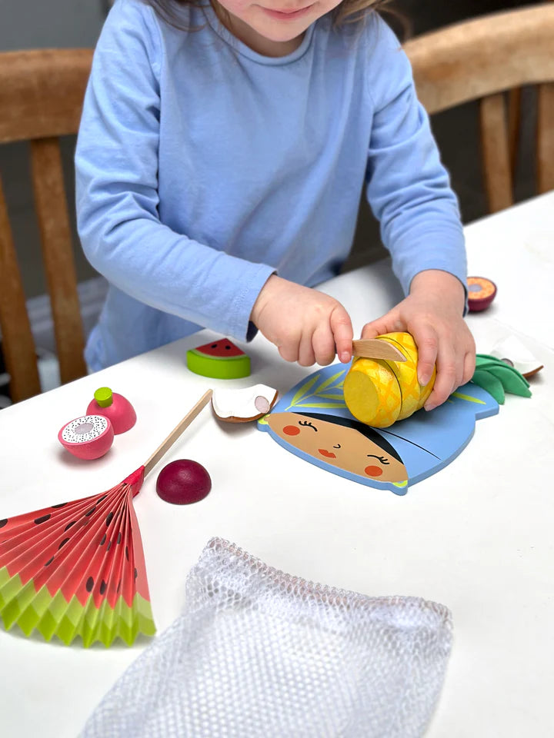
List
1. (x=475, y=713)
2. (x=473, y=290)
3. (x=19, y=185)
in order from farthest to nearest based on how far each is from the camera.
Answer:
1. (x=19, y=185)
2. (x=473, y=290)
3. (x=475, y=713)

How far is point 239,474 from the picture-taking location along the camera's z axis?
20.5 inches

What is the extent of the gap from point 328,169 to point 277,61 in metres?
0.13

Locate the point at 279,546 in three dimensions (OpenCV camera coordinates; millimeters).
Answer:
(2, 111, 461)

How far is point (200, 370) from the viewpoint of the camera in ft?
2.03

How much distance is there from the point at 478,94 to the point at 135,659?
0.86m

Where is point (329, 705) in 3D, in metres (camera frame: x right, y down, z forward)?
(0.03, 0.17, 0.36)

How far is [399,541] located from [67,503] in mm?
213

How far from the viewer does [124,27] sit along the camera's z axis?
0.66 metres

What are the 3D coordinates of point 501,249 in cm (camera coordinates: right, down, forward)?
(25, -13, 81)

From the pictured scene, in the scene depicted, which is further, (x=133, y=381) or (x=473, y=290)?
(x=473, y=290)

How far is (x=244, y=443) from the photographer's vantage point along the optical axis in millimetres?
550

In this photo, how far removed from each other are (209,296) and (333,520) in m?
0.24

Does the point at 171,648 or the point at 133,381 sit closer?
the point at 171,648

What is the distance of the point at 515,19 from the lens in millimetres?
972

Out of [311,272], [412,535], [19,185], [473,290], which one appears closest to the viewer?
[412,535]

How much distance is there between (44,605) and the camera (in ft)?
1.33

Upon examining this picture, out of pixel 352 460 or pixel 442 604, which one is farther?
pixel 352 460

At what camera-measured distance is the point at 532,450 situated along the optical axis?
0.54 meters

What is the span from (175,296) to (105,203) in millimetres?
109

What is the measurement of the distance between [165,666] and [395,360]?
0.27m

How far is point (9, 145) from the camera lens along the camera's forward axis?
1.95m

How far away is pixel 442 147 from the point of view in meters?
2.34
